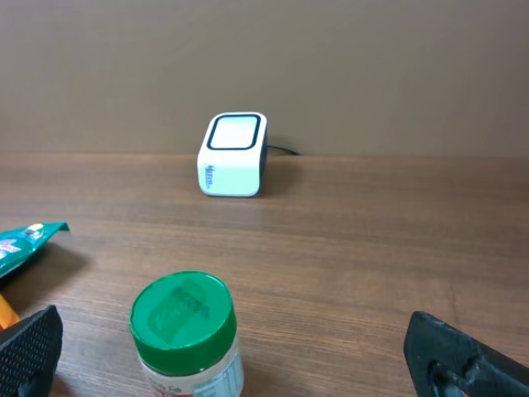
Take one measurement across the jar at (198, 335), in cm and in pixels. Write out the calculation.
True size ≈ 6.0 cm
Edge pixels: (136, 344), (236, 330)
Size in pixels = √((236 - 136)² + (344 - 330)²) = 101 px
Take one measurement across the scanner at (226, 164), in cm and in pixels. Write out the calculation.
True size ≈ 13.9 cm
Edge pixels: (201, 190), (267, 125)
Size in pixels = √((267 - 201)² + (190 - 125)²) = 93 px
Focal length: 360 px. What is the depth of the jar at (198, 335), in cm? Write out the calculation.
Distance from the camera = focal length · true size / size in pixels = 360 · 6.0 / 101 = 21.4 cm
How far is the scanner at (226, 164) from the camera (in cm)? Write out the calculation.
Distance from the camera = focal length · true size / size in pixels = 360 · 13.9 / 93 = 53.8 cm
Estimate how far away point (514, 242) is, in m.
0.374
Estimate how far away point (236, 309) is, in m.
0.332
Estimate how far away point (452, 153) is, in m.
0.562
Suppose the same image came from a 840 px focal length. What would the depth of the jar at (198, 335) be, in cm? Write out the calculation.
Distance from the camera = focal length · true size / size in pixels = 840 · 6.0 / 101 = 49.9 cm
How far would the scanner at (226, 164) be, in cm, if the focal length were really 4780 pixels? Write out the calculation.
Distance from the camera = focal length · true size / size in pixels = 4780 · 13.9 / 93 = 714.4 cm
